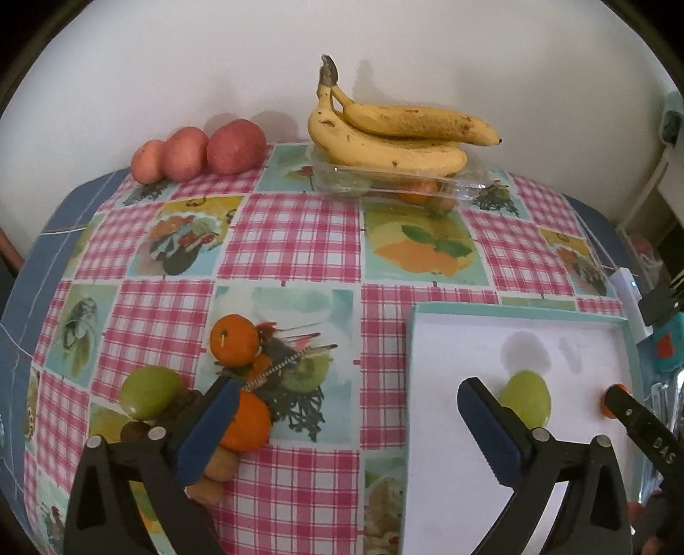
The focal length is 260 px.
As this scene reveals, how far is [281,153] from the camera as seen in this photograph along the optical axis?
319mm

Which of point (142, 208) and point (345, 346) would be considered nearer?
point (345, 346)

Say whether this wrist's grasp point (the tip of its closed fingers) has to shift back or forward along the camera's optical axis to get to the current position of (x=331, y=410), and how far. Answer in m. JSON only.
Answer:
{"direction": "forward", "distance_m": 0.034}

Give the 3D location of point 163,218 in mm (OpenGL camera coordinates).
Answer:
(-216, 97, -244)

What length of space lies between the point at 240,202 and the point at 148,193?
175 millimetres

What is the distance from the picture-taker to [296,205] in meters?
0.257

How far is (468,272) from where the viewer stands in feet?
0.717

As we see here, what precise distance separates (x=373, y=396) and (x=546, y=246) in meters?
0.283

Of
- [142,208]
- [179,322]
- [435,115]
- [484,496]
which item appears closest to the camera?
[484,496]

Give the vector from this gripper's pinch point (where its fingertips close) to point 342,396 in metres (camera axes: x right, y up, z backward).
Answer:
(-0.003, -0.030, -0.039)

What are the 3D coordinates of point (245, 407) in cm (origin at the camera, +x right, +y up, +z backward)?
(-5.9, -6.2, -13.5)

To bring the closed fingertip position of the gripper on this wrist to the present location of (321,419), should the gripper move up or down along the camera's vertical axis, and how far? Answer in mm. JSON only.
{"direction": "down", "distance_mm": 44}

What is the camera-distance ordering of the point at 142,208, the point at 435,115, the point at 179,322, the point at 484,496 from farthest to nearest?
the point at 142,208 > the point at 435,115 > the point at 179,322 > the point at 484,496

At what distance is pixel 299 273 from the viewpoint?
0.692 ft

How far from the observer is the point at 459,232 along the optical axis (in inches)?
9.74

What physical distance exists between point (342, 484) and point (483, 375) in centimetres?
12.7

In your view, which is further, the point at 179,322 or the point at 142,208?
the point at 142,208

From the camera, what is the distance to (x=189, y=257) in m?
0.217

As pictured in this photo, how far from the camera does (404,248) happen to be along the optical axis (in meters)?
0.229

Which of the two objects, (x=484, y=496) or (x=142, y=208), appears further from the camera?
(x=142, y=208)

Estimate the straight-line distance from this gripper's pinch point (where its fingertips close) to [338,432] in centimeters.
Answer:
5.9

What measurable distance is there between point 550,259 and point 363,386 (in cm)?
26.1

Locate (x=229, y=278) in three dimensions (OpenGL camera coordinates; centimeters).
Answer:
(-10.0, 1.9, -20.7)

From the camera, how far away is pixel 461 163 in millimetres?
229

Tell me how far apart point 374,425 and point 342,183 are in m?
0.202

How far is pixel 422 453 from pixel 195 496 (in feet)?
0.495

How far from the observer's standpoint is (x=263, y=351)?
18.2 cm
